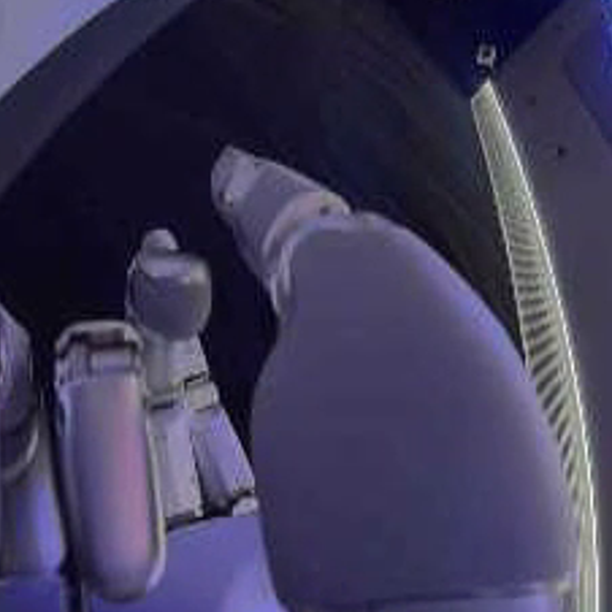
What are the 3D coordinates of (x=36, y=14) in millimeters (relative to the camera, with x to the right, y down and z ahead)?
(-159, -143, 155)

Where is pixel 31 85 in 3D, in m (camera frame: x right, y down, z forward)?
(-0.200, -0.133, 0.203)

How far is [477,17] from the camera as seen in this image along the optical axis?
233.7cm

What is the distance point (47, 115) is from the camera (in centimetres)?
24.8

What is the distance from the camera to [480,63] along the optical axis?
2.54 meters

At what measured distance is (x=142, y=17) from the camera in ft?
1.10

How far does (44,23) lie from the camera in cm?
16.8

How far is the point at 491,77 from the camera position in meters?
2.58

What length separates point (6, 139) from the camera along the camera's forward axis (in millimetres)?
202

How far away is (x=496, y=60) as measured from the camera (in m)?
2.51

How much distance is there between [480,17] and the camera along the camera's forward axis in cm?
233.2
